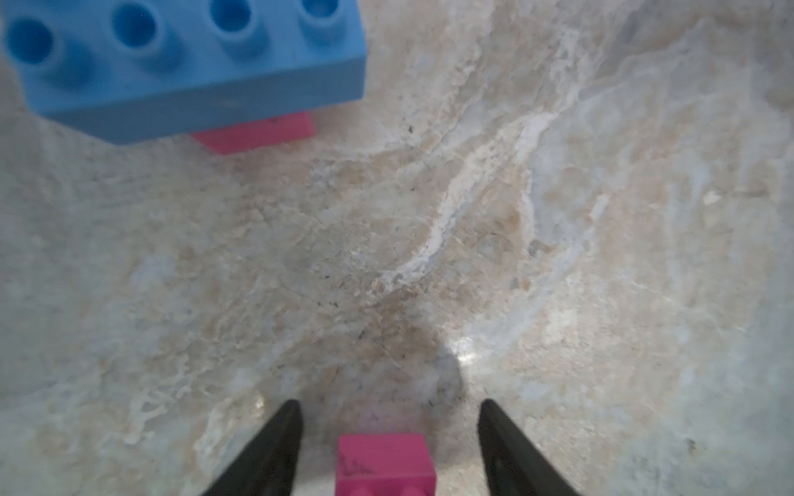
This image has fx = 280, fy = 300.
I need to center on the blue brick. Shift left or right?
left
to point at the pink block at pixel x=384, y=463 how must the gripper move in left right and up down
left: 0.2 cm and down: 1.0 cm
Where along the depth axis is the pink block at pixel x=384, y=463, counting from the camera?
9.0 cm
